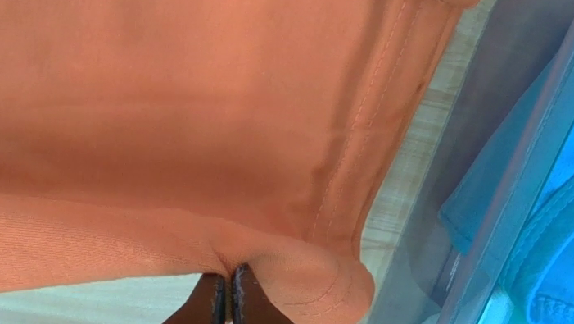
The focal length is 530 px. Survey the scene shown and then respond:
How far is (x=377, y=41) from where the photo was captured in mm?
202

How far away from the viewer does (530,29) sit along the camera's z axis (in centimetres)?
21.1

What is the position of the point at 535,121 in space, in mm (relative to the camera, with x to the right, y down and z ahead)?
(58, -9, 133)

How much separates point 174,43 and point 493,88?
0.127m

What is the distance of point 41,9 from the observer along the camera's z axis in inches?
6.84

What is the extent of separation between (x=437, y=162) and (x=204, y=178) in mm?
97

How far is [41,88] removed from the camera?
0.180m

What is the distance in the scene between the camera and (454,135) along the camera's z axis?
8.84 inches

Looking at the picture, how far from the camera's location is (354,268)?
0.682ft

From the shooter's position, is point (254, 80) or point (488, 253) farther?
point (254, 80)

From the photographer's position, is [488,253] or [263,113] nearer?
[488,253]

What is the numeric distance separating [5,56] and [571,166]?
7.83 inches

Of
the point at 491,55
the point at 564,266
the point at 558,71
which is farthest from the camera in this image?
the point at 491,55

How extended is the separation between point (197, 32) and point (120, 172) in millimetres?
59

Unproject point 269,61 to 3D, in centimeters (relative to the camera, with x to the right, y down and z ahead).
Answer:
(-0.7, -3.6, 19.7)

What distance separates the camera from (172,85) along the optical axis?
0.191 meters

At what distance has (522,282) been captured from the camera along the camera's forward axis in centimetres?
19.2
